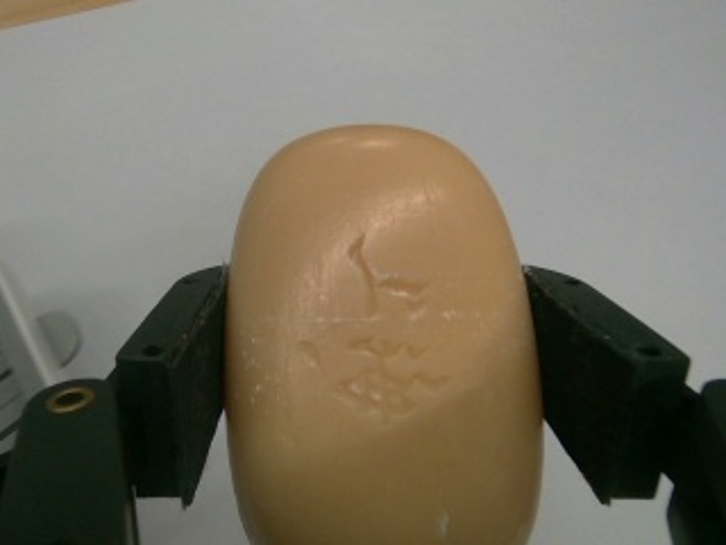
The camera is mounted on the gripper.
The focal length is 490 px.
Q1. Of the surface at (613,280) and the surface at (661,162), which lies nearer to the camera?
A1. the surface at (613,280)

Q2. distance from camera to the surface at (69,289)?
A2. 0.201 m

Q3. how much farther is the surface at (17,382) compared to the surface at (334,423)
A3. 0.063 m

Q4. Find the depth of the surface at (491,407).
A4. 0.079 m

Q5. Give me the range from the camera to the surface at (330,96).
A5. 0.285 m

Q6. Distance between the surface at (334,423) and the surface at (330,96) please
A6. 0.245 m

